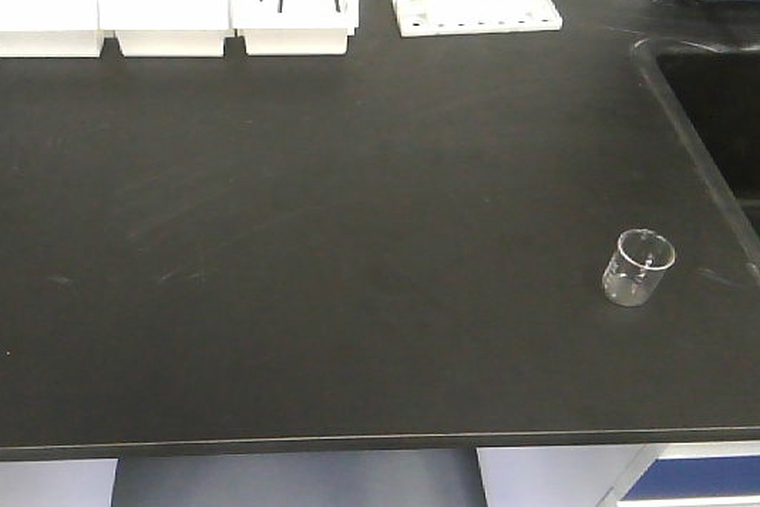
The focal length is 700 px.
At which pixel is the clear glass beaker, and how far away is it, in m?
(631, 276), 0.661 m
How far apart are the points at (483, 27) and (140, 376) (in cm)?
66.8
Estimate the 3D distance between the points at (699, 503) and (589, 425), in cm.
28.8
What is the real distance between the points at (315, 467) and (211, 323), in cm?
79.7
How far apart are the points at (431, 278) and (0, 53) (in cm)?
63.4
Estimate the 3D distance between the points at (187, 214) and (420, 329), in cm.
27.3
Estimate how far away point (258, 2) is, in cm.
99.3
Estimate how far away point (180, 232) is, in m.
0.71
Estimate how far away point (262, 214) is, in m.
0.72
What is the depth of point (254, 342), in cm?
62.5
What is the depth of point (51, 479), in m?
0.92
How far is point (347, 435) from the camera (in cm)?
56.6
